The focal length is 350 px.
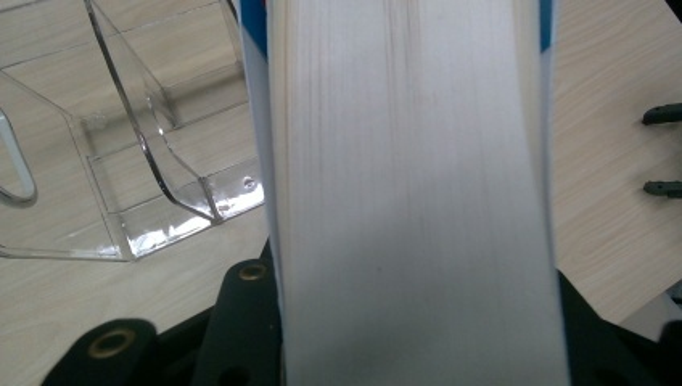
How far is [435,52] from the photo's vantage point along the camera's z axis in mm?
64

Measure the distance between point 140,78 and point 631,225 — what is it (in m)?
0.485

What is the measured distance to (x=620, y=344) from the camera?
0.062 m

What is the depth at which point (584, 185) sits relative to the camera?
370 millimetres

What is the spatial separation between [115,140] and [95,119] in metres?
0.027

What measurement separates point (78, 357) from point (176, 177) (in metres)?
0.188

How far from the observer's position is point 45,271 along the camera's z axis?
11.47 inches

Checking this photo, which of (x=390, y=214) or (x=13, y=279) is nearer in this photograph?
(x=390, y=214)

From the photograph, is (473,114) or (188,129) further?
(188,129)

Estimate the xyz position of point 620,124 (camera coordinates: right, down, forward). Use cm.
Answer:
(31.4, -7.8, 39.0)

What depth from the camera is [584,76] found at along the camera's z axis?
1.301ft

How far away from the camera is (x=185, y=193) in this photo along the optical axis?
0.239 meters

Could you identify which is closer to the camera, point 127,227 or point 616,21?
point 127,227

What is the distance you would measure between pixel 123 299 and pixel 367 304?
0.310 metres

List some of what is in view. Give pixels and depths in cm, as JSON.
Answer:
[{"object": "page block", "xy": [410, 193], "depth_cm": 6.2}]

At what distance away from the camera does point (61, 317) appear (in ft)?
0.939

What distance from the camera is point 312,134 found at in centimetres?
6.3

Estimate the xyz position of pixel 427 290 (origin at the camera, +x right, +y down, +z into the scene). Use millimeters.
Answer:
(15, 17, 61)
